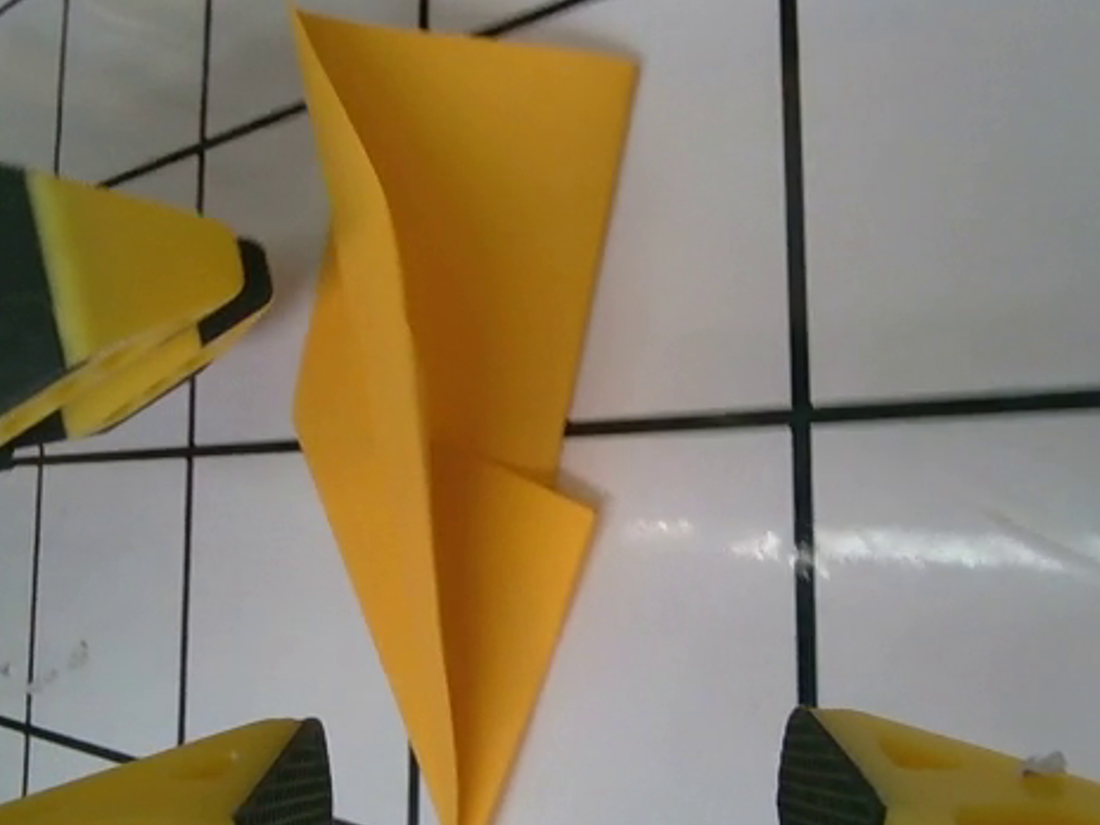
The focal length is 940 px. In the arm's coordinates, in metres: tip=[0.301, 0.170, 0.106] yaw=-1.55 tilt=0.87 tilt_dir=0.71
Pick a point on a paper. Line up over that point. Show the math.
Paper: at (470, 152)
Going straight down, the gripper lands at: (869, 676)
Gap right in the image ≈ -0.081 m
Gap up in the image ≈ 0.120 m
Image right, in the arm's axes = (cos(yaw), sin(yaw)) = (cos(-1.55), sin(-1.55)) = (0.021, -1.000)
Image up, in the arm's axes = (-sin(yaw), cos(yaw)) = (1.000, 0.021)
Move = gap right × image right + gap up × image up = -0.081 × (0.021, -1.000) + 0.120 × (1.000, 0.021) = (0.118, 0.084) m
New position = tip + move = (0.301, 0.170) + (0.118, 0.084) = (0.419, 0.254) m
Length of the move = √(0.118² + 0.084²) = 0.145 m
Lined up before the move (within 0.02 m)? 0.145 ≥ 0.02, so no
